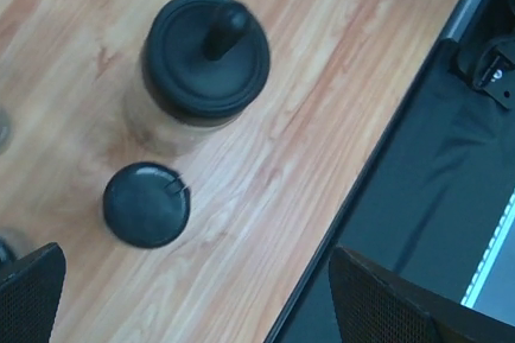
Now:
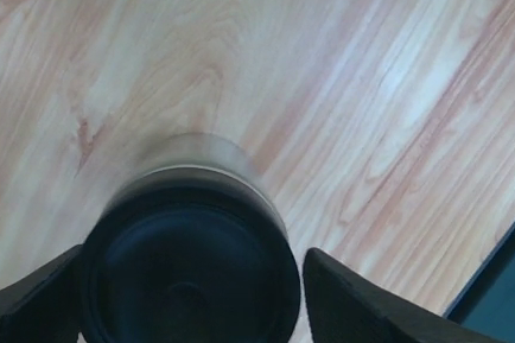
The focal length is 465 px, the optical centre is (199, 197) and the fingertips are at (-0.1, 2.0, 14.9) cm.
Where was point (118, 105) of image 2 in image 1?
[127, 41]
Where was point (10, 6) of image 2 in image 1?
out of view
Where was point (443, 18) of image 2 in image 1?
[322, 23]
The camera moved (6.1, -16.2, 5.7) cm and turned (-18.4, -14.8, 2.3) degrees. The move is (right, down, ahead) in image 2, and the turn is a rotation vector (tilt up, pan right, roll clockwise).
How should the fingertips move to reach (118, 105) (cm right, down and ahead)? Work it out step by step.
Same point in image 1: (127, 41)
Lens distortion: small
Without the rotation = (127, 41) rotated by (18.4, 14.8, -2.3) degrees = (236, -149)
Disparity in y = -149 - 105 = -254 px
Pixels from centre = -149 - 197 = -346 px
Depth = (focal length × move down - pixels from centre × move ahead) / disparity = (465 × (-16.2) - (-346) × 5.7) / (-254) = (-7533 - (-1972.2)) / (-254) = -5560.8 / (-254) = 21.9 cm
Right of the camera = (x - centre x) × depth / focal length = (118 - 199) × 21.9 / 465 = -3.8 cm
Down from the camera = (y - centre y) × depth / focal length = (105 - 197) × 21.9 / 465 = -4.3 cm
From the fingertips = (right, down, depth) - fingertips = (-3.8, -4.3, 21.9) - (-0.1, 2.0, 14.9) = (-3.7, -6.3, 7.0) cm
Is that point where the fingertips would close? no
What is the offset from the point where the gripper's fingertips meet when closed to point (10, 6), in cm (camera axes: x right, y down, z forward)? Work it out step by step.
Same point in image 1: out of view, so can't triangulate
Estimated depth ≈ 20.7 cm
Right of the camera = (x - centre x) × depth / focal length = (10 - 199) × 20.7 / 465 = -8.4 cm
Down from the camera = (y - centre y) × depth / focal length = (6 - 197) × 20.7 / 465 = -8.5 cm
From the fingertips = (right, down, depth) - fingertips = (-8.4, -8.5, 20.7) - (-0.1, 2.0, 14.9) = (-8.3, -10.5, 5.8) cm
Is that point where the fingertips would close? no
